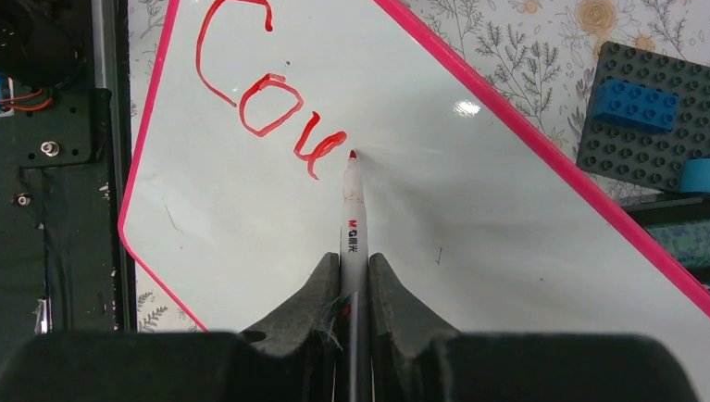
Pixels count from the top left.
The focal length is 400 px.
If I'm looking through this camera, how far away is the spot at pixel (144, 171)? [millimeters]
Around 277 mm
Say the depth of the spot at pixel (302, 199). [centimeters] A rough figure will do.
Around 22 cm
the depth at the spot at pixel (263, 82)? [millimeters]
Around 197 mm
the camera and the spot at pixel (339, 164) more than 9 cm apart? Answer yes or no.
Yes
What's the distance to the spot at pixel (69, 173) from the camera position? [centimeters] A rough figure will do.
Around 38 cm
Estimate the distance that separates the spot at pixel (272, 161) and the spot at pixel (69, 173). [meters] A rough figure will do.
Around 0.27 m
